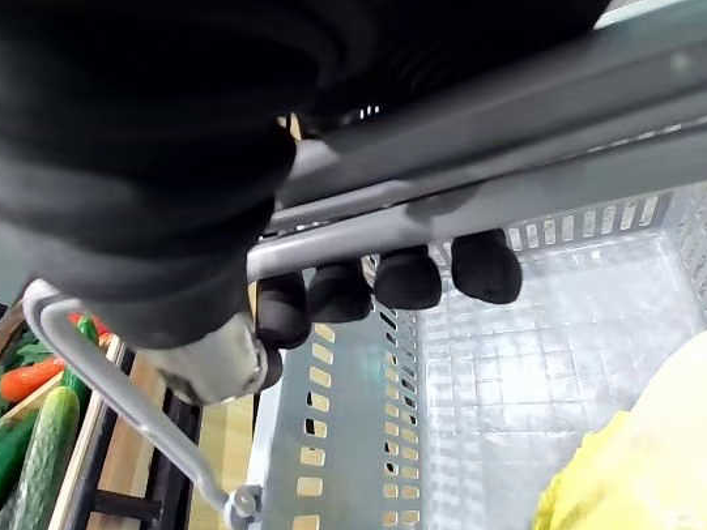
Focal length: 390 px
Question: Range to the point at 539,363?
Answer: 12.2 inches

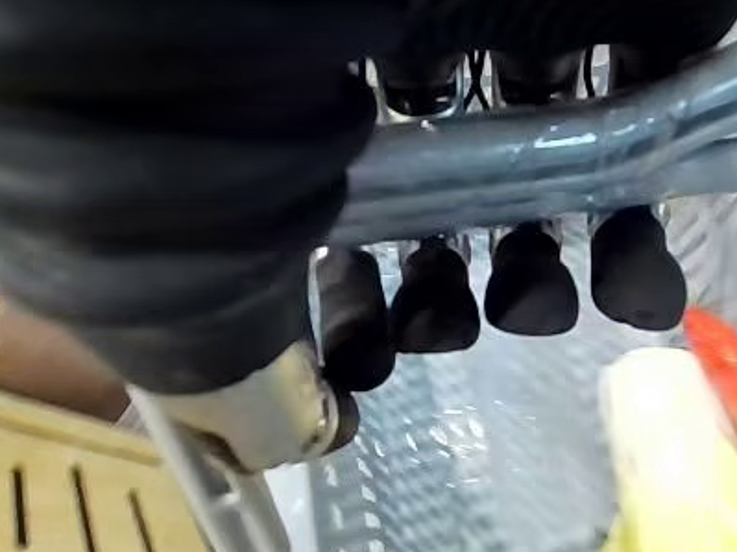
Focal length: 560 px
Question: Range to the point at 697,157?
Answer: 3.5 inches

